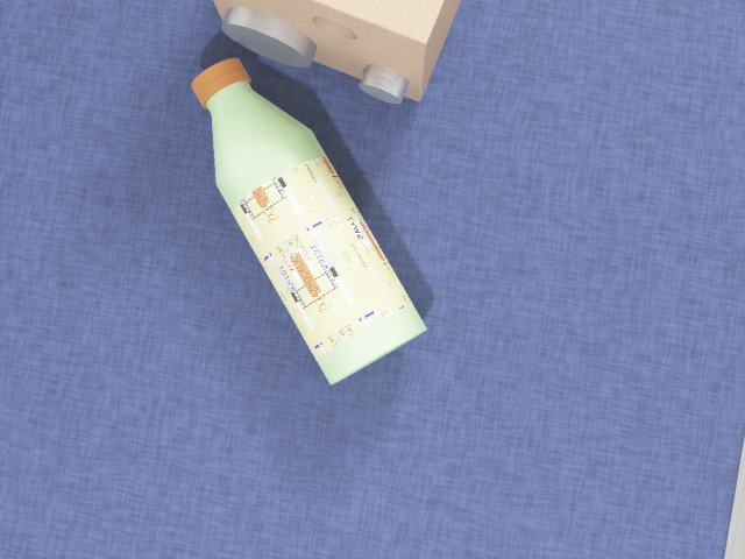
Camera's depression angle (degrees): 85 degrees
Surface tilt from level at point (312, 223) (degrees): 9 degrees
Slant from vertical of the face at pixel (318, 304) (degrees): 62 degrees
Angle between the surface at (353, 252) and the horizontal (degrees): 32 degrees
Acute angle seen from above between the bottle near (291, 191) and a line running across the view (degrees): 60 degrees
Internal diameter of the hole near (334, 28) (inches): 1.0 inches
